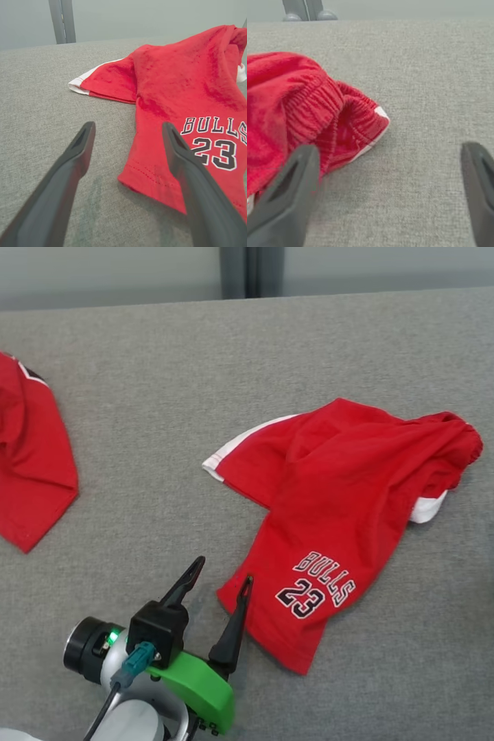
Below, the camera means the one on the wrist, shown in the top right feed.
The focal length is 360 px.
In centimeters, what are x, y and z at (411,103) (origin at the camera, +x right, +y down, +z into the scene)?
(2.8, -1.3, 23.8)

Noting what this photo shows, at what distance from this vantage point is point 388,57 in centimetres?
28.8

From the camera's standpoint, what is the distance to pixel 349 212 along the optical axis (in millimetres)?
180

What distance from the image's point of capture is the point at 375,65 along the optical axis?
0.923 ft

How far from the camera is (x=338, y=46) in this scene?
313mm

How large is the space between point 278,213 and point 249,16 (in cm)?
68.3

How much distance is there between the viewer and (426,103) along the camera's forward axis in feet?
0.779

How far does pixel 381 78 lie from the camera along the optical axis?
0.265 m

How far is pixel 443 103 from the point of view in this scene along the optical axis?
23.6cm

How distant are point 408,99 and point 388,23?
13.6 centimetres

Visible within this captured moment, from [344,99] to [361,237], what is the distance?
67 mm

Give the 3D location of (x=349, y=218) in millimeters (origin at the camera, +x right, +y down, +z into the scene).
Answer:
(-10, 47, 177)

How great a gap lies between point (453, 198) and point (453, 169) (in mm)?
19

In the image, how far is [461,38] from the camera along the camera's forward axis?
310 millimetres

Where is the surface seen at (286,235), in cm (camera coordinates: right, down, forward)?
(-1.9, 2.6, 8.2)

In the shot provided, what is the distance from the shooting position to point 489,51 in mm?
285

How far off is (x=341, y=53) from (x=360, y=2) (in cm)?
38.8
